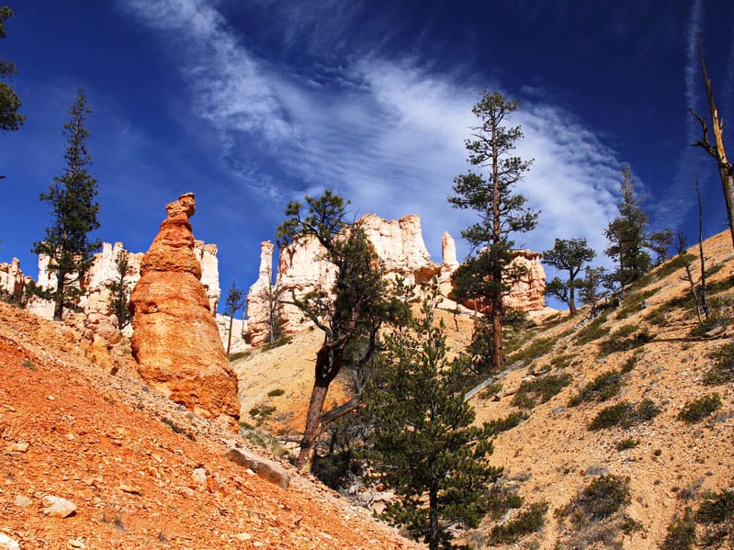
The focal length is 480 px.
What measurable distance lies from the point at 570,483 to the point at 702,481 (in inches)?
149

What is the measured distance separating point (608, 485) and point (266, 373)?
35712 mm

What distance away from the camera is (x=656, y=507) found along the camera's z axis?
40.7ft

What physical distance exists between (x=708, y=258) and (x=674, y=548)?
24630mm

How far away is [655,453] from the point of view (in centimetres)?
1410

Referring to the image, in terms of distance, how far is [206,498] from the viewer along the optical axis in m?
7.15

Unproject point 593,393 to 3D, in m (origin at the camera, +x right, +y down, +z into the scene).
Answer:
(8.97, 4.69, 19.08)

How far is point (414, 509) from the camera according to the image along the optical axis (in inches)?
513

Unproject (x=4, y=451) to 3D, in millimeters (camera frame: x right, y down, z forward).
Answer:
(-4275, 2080, 5760)

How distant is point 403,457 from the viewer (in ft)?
43.8

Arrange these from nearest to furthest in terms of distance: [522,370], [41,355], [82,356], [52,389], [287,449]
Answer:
1. [52,389]
2. [41,355]
3. [82,356]
4. [287,449]
5. [522,370]

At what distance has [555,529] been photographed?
13.7m

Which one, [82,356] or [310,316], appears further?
[310,316]

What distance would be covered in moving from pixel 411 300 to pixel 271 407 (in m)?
18.0

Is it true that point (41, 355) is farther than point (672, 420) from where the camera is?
No

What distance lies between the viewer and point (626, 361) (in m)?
19.8

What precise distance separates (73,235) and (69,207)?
172cm

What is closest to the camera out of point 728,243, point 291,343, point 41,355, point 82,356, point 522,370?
point 41,355

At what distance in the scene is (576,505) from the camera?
14.0m

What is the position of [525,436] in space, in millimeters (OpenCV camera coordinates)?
(6317, 6427, 19199)

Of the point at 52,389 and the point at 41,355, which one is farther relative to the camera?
the point at 41,355

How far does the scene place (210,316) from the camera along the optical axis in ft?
56.4

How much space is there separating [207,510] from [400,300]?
45.2 ft
